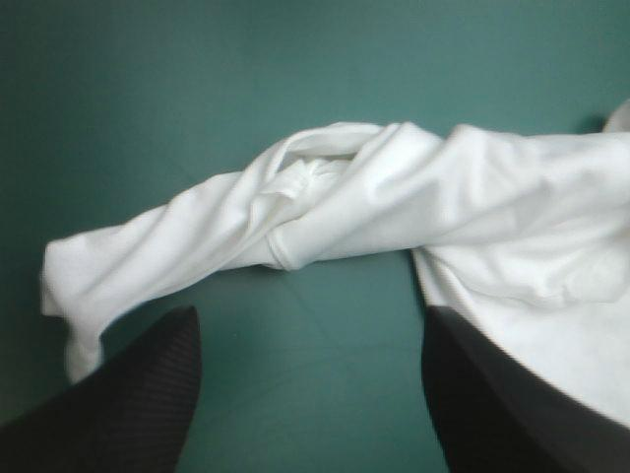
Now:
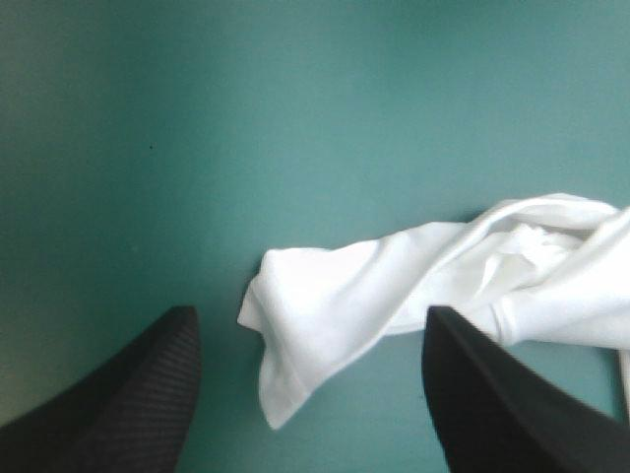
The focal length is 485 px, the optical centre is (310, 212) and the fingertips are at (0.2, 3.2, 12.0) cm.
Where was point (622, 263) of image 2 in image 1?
[374, 176]
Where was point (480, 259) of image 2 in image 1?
[250, 201]
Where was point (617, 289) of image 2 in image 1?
[371, 200]
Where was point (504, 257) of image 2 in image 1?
[267, 196]
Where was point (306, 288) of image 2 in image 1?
[87, 267]
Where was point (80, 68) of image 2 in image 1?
out of view
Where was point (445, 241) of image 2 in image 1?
[224, 192]
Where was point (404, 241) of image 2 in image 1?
[188, 199]
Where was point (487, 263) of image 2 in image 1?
[254, 205]
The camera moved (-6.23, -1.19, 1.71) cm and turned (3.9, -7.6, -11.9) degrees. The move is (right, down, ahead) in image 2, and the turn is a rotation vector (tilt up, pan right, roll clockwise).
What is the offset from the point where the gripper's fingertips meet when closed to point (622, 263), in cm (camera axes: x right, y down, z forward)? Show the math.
Same point in image 1: (374, 176)
Lens distortion: small
Without the rotation = (374, 176) rotated by (-3.9, 7.6, 11.9) degrees = (443, 229)
Parallax in x = 443 - 622 = -179 px
Pixels from centre = 443 - 310 = 133 px
Depth = (focal length × move right - pixels from centre × move ahead) / parallax = (485 × (-6.23) - 133 × 1.71) / (-179) = (-3021.55 - 227.43) / (-179) = -3248.98 / (-179) = 18.2 cm
Right of the camera ≈ 11.5 cm
Down from the camera ≈ 1.9 cm
Offset = (right, down, depth) - fingertips = (11.5, 1.9, 18.2) - (0.2, 3.2, 12.0) = (11.3, -1.3, 6.2) cm
Between the fingers? no
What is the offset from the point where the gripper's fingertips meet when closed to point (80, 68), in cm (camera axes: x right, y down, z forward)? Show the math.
Same point in image 1: out of view, so can't triangulate
Estimated depth ≈ 21.2 cm
Right of the camera ≈ -9.9 cm
Down from the camera ≈ -6.2 cm
Offset = (right, down, depth) - fingertips = (-9.9, -6.2, 21.2) - (0.2, 3.2, 12.0) = (-10.1, -9.4, 9.2) cm
Between the fingers? no
